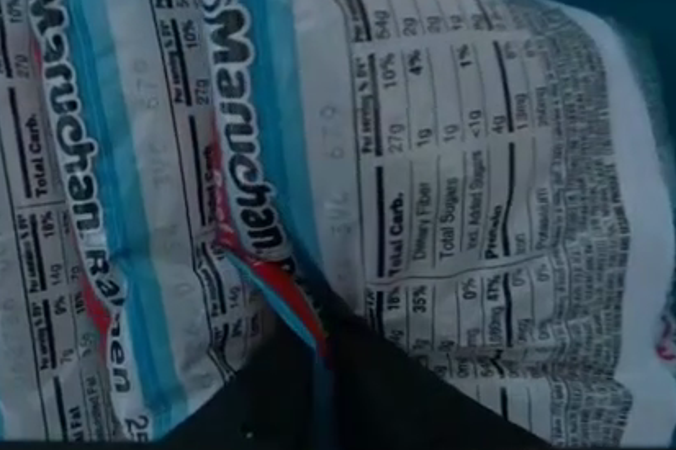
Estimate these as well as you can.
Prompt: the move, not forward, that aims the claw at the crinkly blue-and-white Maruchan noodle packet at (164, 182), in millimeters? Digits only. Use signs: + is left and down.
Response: 30, -35

